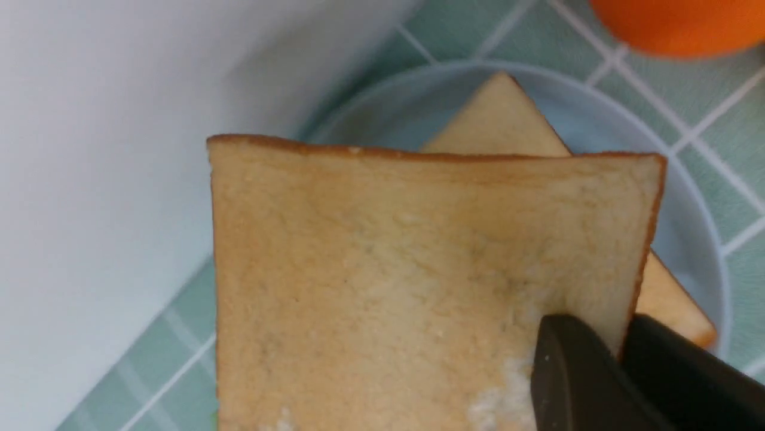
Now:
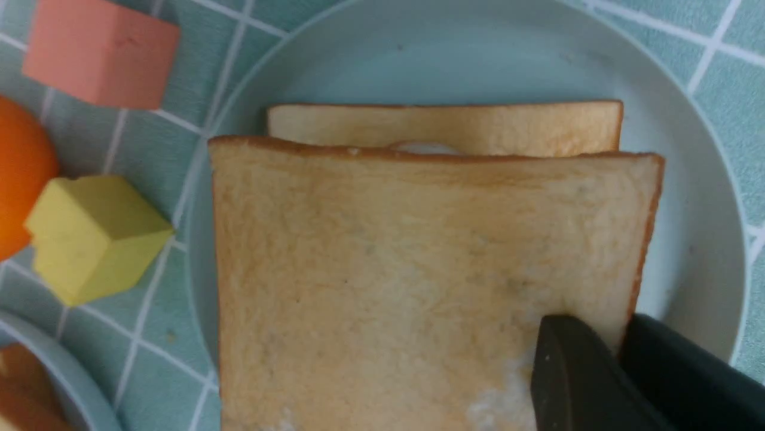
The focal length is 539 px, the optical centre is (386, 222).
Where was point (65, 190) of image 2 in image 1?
out of view
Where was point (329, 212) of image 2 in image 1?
moved
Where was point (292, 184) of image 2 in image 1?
moved
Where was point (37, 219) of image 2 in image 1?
out of view
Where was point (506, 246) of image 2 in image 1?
moved
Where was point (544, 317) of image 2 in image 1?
on the gripper
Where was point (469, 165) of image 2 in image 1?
moved
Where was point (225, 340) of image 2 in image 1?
moved
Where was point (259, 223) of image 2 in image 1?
moved
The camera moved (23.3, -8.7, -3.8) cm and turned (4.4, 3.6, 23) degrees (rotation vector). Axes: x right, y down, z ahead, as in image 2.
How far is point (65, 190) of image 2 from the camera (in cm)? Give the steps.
Same point in image 1: out of view, so can't triangulate
Estimated depth ≈ 21.4 cm
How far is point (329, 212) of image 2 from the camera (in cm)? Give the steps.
Same point in image 1: it moved, so can't triangulate
Estimated depth ≈ 11.3 cm
